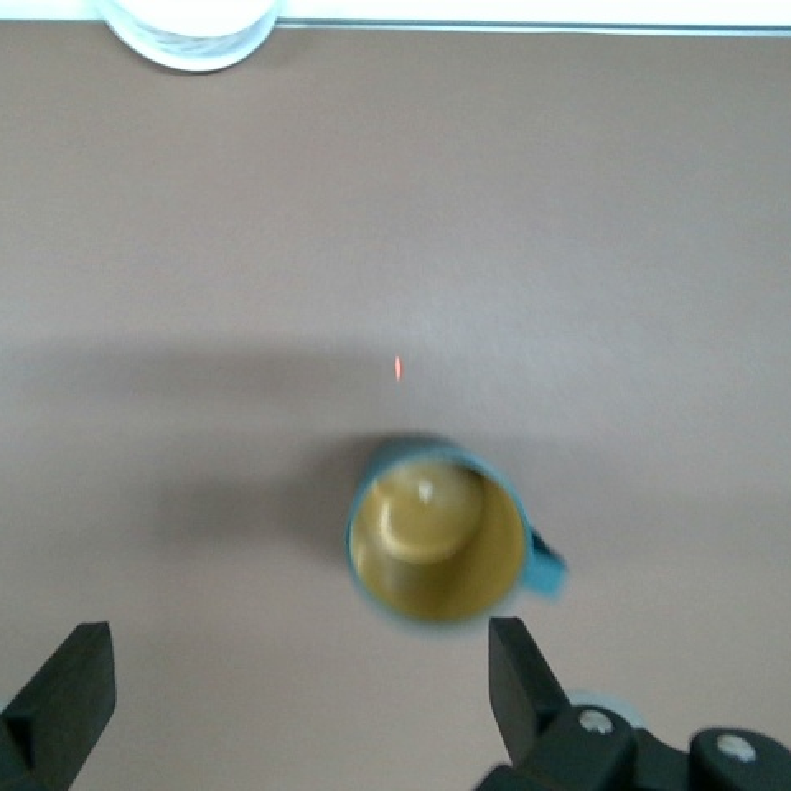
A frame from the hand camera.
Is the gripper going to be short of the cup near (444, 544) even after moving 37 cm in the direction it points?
nope
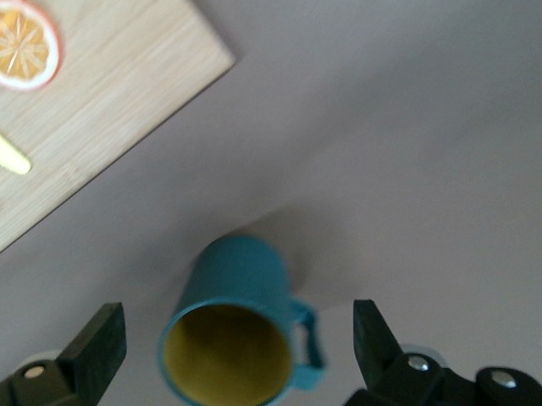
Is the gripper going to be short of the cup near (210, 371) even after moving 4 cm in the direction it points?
yep
